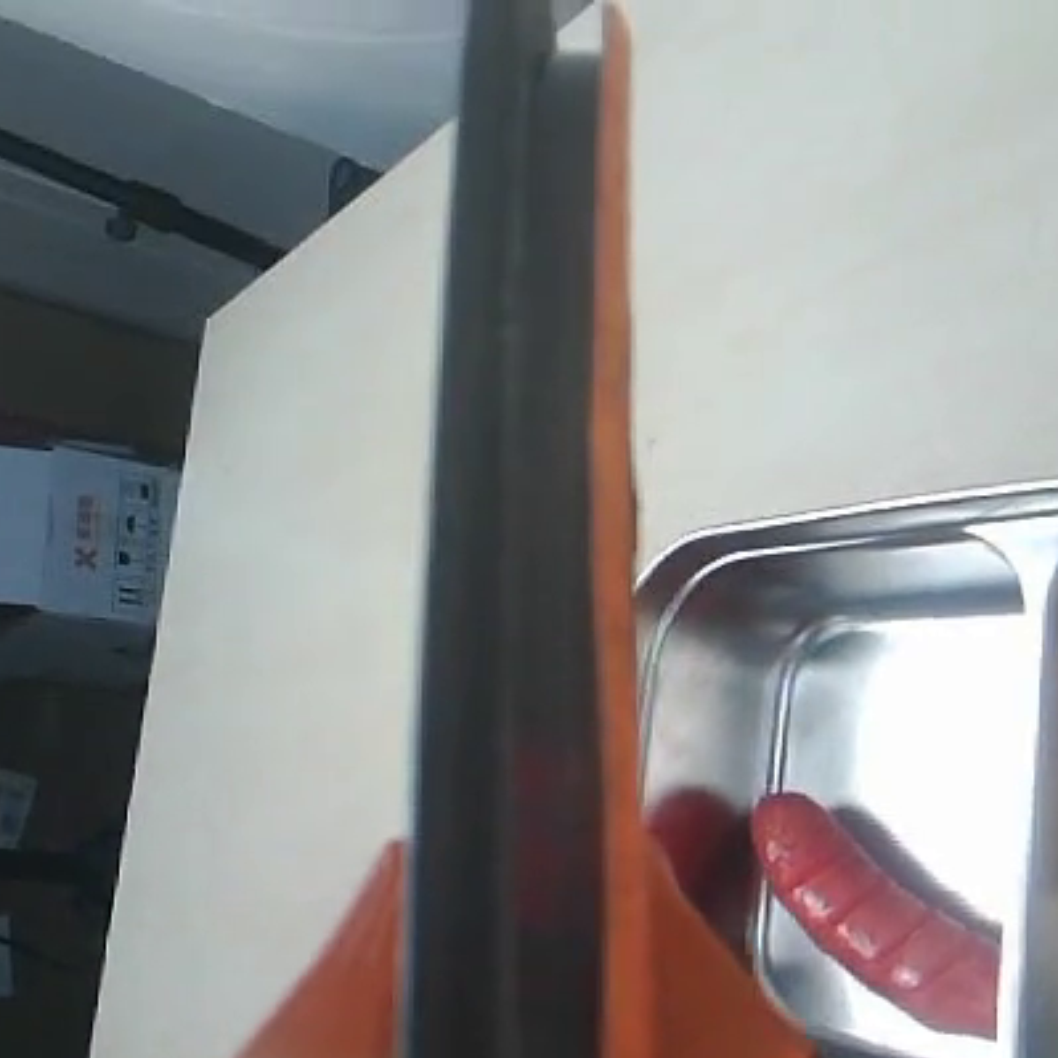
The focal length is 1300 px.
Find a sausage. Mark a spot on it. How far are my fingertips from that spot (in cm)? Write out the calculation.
Where the fingertips would meet: at (522, 948), depth ≈ 12.0 cm
Sausage: at (924, 961), depth ≈ 32.8 cm
Forward = object depth - fingertip depth = 32.8 - 12.0 = 20.8 cm
Right of the fingertips ≈ 10.3 cm
Down from the fingertips ≈ 6.1 cm
Straight-line distance = √(forward² + right² + down²) = √(20.8² + 10.3² + 6.1²) = 24.0 cm
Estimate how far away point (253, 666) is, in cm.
75.5
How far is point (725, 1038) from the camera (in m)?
0.082
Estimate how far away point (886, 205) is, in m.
0.424
